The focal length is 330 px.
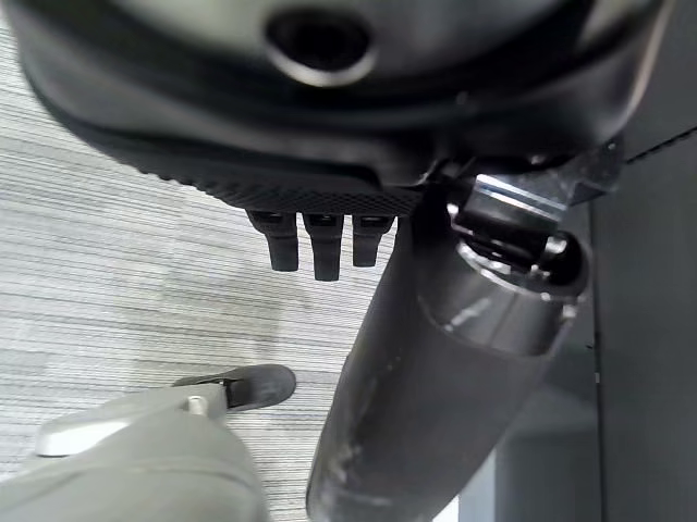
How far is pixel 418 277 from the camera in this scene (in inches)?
2.98

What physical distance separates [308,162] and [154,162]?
0.031 metres

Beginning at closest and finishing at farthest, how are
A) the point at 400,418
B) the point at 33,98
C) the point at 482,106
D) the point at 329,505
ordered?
the point at 482,106 → the point at 400,418 → the point at 329,505 → the point at 33,98

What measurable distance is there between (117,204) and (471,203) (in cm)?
65.7

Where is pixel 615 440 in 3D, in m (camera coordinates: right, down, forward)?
(0.450, 0.301, 0.589)

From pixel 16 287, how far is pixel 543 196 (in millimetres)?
706

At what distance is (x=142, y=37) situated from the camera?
0.144ft

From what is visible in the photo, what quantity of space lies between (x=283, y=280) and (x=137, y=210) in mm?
268

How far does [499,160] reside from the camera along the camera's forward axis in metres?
0.064

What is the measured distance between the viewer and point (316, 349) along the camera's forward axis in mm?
622

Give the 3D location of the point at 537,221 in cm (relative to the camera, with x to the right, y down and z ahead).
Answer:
(3.7, -1.1, 7.0)

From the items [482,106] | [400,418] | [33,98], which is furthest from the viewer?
[33,98]

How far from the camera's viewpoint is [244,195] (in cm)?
8.1

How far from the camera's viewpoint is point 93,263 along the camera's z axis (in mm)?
528

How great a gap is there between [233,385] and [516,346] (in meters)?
0.515

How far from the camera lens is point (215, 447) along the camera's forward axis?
0.156 m

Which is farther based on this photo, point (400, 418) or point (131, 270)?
point (131, 270)

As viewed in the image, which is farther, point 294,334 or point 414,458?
point 294,334

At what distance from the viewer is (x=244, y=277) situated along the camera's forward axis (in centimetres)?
59.8

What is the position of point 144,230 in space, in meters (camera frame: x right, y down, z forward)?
(-0.374, -0.074, 0.558)

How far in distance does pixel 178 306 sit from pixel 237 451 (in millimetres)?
475

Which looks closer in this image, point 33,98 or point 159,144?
point 159,144

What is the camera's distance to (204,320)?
0.568m
